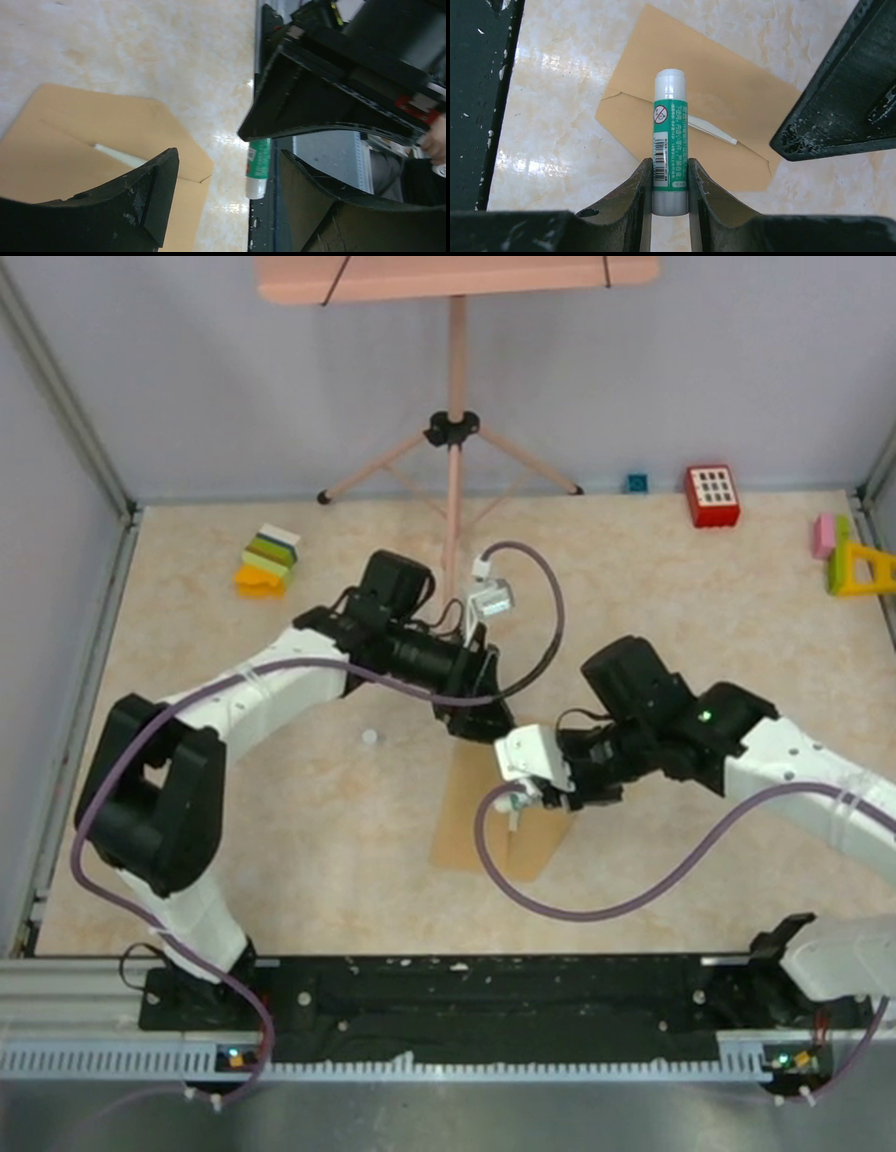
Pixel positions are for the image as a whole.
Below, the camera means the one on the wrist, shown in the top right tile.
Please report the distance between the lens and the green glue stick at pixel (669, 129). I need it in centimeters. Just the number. 12.9
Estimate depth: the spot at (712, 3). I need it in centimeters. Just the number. 27.2
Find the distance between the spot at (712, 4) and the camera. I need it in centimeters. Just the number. 27.2
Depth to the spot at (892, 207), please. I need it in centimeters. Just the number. 35.1
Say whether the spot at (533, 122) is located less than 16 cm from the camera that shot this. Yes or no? no
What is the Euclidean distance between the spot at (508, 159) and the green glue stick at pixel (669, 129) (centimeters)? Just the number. 20.0
